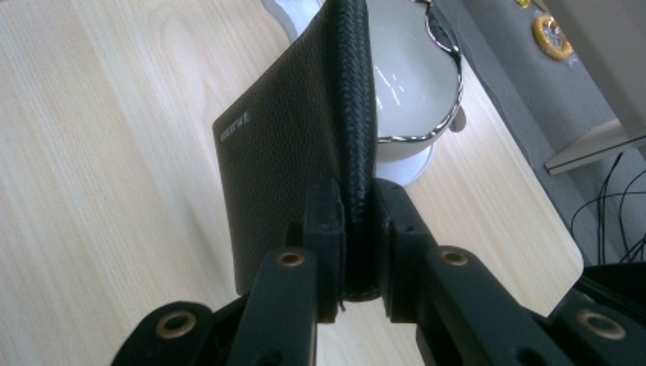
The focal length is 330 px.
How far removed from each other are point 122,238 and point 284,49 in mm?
223

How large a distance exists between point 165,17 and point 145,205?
0.170 metres

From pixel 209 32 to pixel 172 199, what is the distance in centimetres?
16.0

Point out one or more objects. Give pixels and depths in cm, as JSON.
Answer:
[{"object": "bowl", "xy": [415, 84], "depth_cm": 24.2}, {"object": "wallet", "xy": [305, 144], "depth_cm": 11.9}]

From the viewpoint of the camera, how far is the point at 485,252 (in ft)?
1.140

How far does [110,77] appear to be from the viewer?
258mm

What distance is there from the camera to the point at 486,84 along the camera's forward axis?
152.6cm

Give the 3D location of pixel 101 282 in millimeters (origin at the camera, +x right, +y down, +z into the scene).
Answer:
(-146, 66, 217)

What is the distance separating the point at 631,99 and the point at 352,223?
60.05 inches

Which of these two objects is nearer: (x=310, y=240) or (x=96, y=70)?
(x=310, y=240)

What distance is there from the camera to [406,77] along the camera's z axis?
0.790 ft

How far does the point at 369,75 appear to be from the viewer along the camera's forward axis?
0.102 meters

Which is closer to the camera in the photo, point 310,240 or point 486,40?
point 310,240

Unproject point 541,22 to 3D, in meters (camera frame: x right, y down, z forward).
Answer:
(1.230, -0.902, 1.843)

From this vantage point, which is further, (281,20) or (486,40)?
(486,40)

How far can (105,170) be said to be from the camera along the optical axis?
23.7 centimetres

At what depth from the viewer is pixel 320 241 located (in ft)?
0.246

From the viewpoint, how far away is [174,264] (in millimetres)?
236
